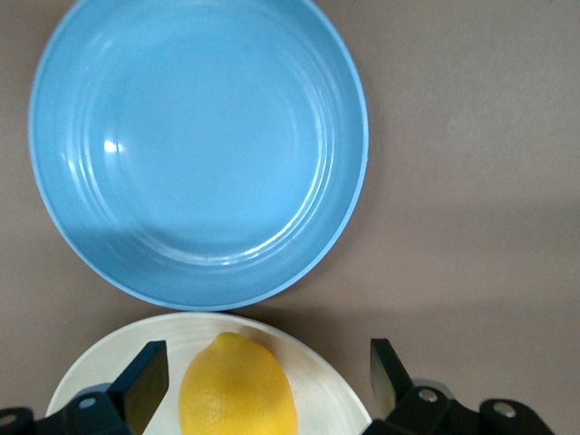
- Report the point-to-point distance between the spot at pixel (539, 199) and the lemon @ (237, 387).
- 0.202 m.
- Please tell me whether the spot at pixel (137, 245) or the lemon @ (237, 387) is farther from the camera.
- The spot at pixel (137, 245).
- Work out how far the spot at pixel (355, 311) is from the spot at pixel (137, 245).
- 0.146 m.
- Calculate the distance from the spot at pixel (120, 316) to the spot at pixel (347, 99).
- 0.208 m.
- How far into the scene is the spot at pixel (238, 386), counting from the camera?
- 0.180 m.
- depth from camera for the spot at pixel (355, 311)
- 0.226 m.
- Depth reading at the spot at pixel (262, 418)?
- 0.179 m.
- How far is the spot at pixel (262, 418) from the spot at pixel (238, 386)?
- 0.020 m.
